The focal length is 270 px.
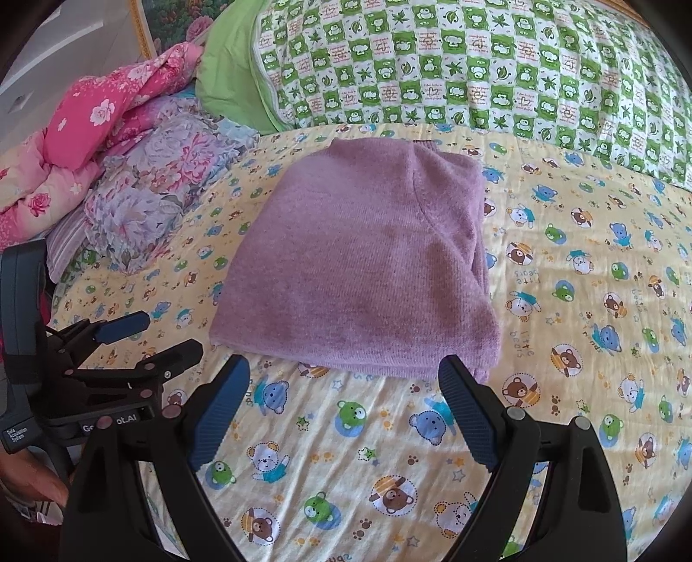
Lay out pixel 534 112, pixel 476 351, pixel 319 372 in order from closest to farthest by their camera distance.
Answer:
1. pixel 476 351
2. pixel 319 372
3. pixel 534 112

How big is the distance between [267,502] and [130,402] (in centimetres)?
11.8

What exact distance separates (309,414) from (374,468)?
64 mm

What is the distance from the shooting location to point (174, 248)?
1.281ft

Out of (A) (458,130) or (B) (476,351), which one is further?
(A) (458,130)

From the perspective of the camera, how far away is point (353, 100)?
0.41 metres

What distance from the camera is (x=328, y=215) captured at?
238mm

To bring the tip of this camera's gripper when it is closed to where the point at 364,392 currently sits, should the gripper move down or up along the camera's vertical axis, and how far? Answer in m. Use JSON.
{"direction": "down", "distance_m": 0.043}

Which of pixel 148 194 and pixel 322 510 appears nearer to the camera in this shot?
pixel 322 510

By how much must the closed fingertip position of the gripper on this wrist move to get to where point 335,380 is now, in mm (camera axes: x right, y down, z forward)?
(-7, 37, 69)

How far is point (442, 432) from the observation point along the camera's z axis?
0.15 meters

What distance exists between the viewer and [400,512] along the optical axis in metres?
0.12

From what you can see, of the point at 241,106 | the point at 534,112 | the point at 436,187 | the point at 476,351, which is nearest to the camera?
the point at 476,351

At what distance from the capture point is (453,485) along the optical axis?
0.13 metres

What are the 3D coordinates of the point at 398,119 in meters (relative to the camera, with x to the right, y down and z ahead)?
(0.099, -0.301, 0.408)

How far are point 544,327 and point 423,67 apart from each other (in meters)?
0.41

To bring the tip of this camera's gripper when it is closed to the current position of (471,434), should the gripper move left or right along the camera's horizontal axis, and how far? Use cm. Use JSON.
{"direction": "right", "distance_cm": 4.3}

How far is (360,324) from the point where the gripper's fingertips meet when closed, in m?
0.04

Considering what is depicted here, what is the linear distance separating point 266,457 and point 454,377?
0.15 meters

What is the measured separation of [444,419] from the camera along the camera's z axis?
0.16m

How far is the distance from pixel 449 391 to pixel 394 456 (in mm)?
90

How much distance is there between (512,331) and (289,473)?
208 mm

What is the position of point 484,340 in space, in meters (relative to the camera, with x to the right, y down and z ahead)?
(0.076, 0.030, 0.128)

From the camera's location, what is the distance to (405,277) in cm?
17.7

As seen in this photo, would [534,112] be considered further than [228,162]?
No

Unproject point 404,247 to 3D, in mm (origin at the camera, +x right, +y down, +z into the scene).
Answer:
(45, -29, 197)

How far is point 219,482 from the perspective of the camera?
15.0 cm
